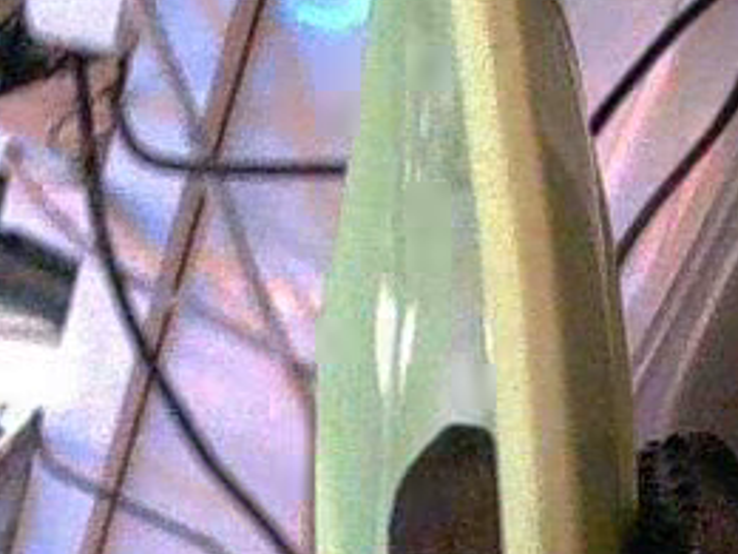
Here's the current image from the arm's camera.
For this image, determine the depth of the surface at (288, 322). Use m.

Around 0.514 metres.

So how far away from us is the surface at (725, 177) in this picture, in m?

Roughly 0.437 metres.

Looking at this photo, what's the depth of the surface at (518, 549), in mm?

I'd say 64 millimetres.

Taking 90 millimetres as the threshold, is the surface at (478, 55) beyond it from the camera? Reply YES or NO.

NO

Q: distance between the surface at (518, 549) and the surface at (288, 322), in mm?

It's about 452 millimetres.

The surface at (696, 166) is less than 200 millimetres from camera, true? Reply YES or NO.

NO

